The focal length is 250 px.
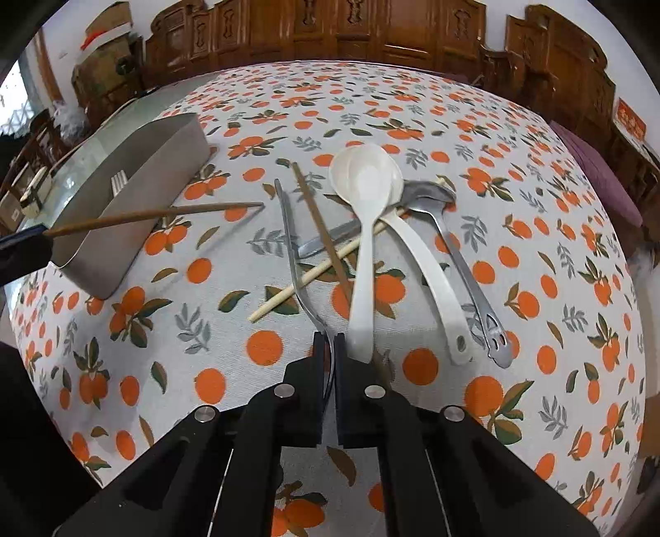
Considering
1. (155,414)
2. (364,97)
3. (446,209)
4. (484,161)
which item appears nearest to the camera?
(155,414)

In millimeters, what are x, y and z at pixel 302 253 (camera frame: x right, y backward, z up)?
(-17, -168, 17)

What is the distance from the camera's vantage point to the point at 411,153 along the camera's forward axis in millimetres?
225

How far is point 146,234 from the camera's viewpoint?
0.604ft

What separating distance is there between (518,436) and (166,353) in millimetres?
228

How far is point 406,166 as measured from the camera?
0.21 meters

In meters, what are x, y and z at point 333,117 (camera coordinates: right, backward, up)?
(0.006, -0.271, 0.200)

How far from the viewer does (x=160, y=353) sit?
0.443 feet

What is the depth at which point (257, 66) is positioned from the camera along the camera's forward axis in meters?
0.48

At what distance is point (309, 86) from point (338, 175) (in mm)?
311

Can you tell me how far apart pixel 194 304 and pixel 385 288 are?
4.91 inches

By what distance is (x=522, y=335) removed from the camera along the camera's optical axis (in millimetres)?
130

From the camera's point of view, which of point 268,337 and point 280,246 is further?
point 280,246

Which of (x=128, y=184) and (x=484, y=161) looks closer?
(x=128, y=184)

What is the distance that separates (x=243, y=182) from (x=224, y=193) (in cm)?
2.0

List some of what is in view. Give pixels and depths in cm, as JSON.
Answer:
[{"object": "brown chopstick", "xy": [317, 223], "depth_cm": 18.0}, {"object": "pale chopstick", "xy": [288, 289], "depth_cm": 15.5}, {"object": "cloth", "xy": [515, 206], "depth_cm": 18.9}, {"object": "metal spoon", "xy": [428, 198], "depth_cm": 17.5}]

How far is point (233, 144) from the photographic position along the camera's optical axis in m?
0.25

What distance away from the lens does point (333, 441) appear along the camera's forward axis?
0.11 metres
